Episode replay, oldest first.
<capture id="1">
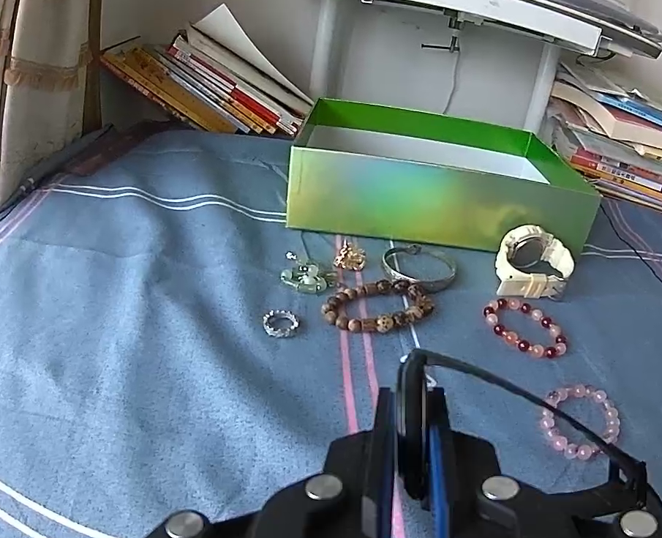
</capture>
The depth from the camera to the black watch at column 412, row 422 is 10 centimeters.
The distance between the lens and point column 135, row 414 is 21 centimeters.
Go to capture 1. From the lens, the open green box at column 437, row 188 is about 36 centimeters away.
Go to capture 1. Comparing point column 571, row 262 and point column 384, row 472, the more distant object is point column 571, row 262.
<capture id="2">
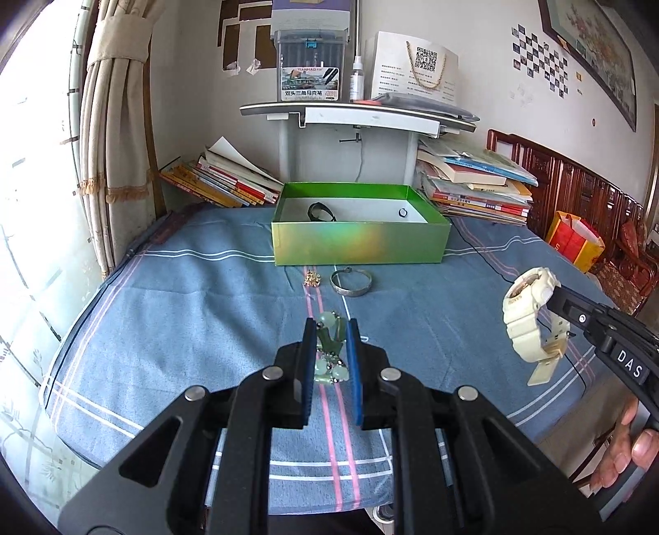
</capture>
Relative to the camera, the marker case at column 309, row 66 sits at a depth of 42 centimeters.
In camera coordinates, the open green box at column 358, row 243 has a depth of 37 centimeters.
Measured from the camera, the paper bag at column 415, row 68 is 45 centimeters away.
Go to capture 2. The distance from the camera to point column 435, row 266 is 40 centimeters.
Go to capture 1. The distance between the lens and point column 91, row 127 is 52 centimeters.
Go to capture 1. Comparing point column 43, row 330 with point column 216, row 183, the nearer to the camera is point column 43, row 330.
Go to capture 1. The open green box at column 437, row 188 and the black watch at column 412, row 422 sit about 28 centimeters from each other.
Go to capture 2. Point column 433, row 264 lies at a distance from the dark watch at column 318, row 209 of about 25 centimeters.
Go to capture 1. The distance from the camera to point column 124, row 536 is 16 centimeters.
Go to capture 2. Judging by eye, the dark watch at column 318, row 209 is 52 centimeters from the camera.
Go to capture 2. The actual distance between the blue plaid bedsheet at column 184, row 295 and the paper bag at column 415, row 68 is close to 67 centimeters.
